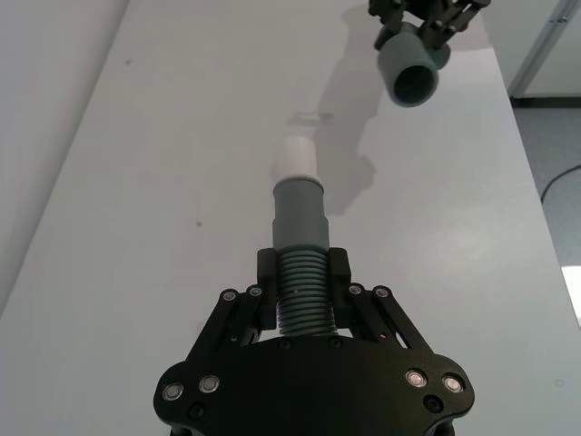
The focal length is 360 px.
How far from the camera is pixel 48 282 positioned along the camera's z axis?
0.978ft

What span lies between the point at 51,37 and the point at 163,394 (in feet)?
1.45

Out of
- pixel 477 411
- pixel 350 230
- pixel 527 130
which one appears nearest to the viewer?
pixel 477 411

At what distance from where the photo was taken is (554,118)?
1582 mm

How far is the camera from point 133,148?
381 mm

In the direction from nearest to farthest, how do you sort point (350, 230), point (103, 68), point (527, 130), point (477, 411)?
point (477, 411)
point (350, 230)
point (103, 68)
point (527, 130)

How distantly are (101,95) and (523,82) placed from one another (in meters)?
1.63

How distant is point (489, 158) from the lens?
0.40 meters

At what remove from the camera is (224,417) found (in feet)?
0.28

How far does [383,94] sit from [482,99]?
12.7 centimetres

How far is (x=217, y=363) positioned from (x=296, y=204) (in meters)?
0.08

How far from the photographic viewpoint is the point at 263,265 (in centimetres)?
14.8

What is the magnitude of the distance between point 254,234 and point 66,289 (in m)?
0.16

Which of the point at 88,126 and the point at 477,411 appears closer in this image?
the point at 477,411

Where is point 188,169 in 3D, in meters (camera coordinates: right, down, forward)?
(-0.105, -0.052, 0.369)

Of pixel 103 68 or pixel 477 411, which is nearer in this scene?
pixel 477 411

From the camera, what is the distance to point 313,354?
0.10 metres

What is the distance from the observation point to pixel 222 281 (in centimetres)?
30.3

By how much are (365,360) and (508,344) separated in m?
0.25

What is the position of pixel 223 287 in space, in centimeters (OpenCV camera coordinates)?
(-5.5, 5.7, 30.0)

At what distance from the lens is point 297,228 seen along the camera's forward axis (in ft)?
0.51

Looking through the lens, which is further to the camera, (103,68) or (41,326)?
(103,68)

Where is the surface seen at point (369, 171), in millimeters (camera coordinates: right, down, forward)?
(85, -51, 377)
